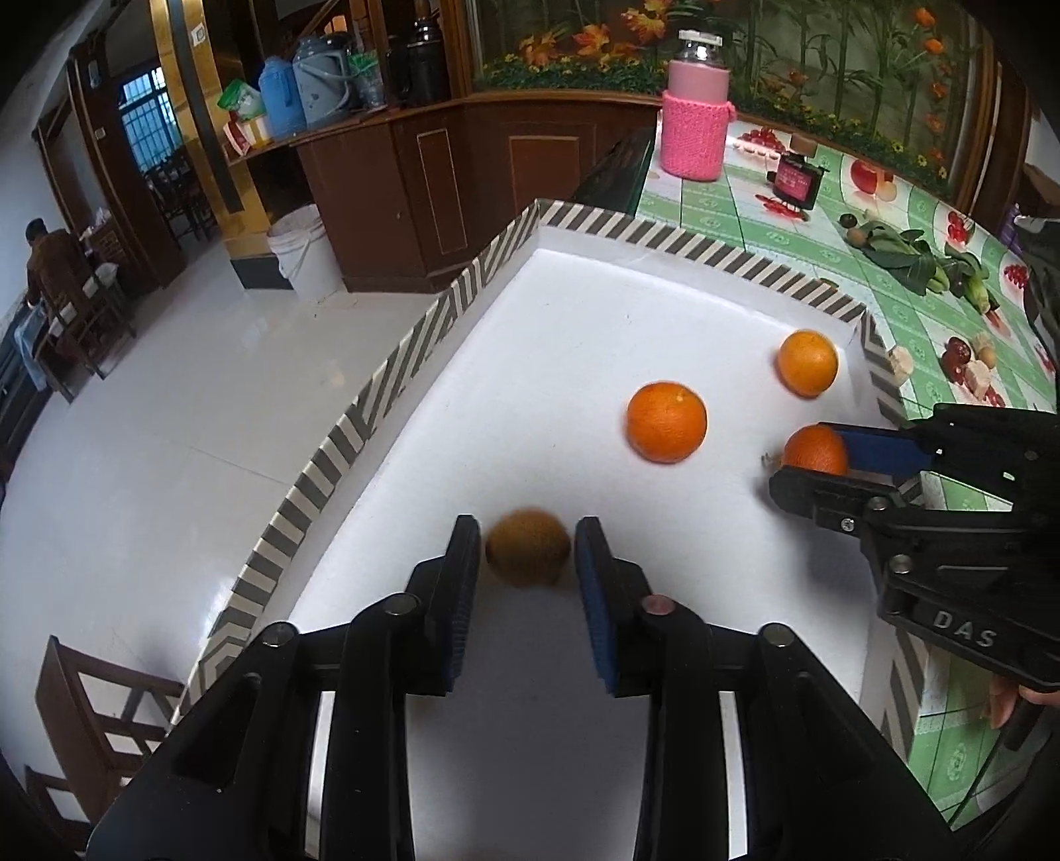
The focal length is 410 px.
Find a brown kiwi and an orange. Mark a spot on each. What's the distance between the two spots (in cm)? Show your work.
Brown kiwi: at (528, 548), depth ≈ 11.0 cm
Orange: at (664, 414), depth ≈ 14.4 cm
Offset across the image ≈ 6.3 cm
Depth offset = 14.4 − 11.0 = 3.4 cm
Distance = √(offset across the image² + depth offset²) = √(6.3² + 3.4²) = 7.2 cm
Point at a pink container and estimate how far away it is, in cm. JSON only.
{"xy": [693, 126], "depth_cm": 31.9}
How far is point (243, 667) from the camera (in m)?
0.052
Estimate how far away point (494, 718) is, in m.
0.106
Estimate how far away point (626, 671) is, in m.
0.066
